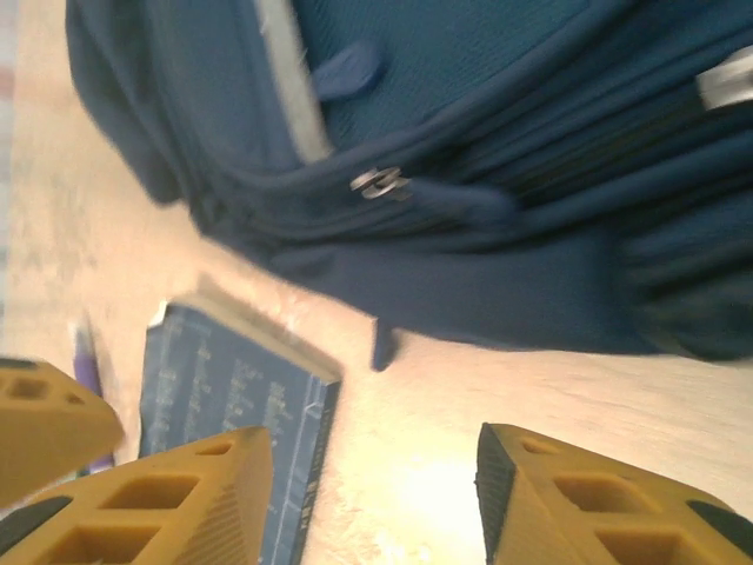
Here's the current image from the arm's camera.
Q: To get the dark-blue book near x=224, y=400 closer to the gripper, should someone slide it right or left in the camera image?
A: right
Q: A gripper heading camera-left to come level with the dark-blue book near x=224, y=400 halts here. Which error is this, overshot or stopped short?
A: stopped short
